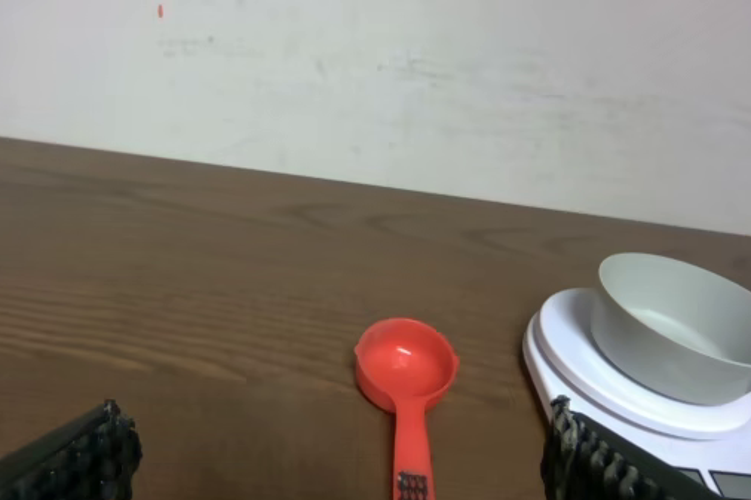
To grasp the bowl seen at (716, 319), the jaws have to slide right.
Distance from the fingertips to the scale seen at (722, 444): thirty-one centimetres.
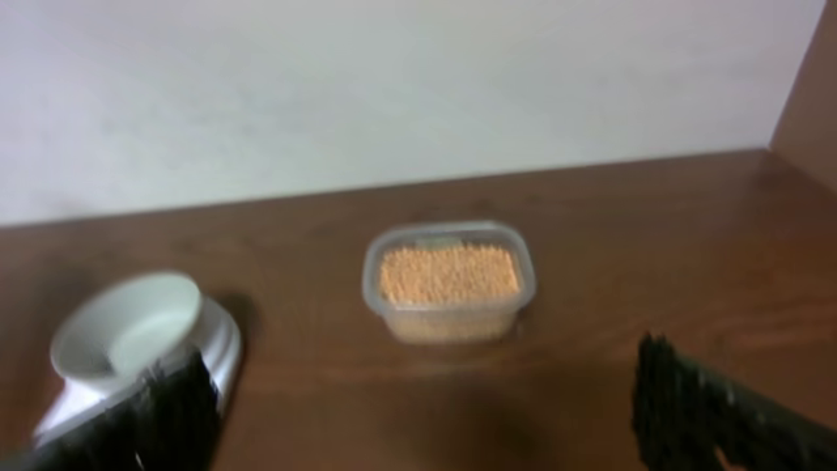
To grasp the scale seen at (216, 334), the jaws have to slide left.
Distance from the fingertips to the bowl seen at (132, 325): forty-two centimetres.
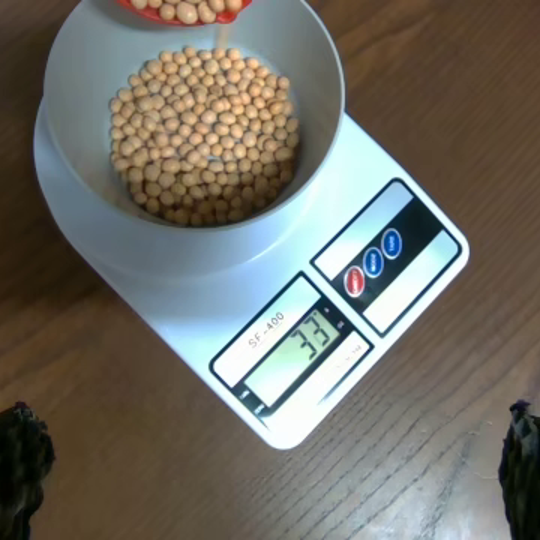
To grasp the display seen at (311, 338), the jaws have to slide right.
Distance from the fingertips to the scale seen at (281, 297): fifteen centimetres.
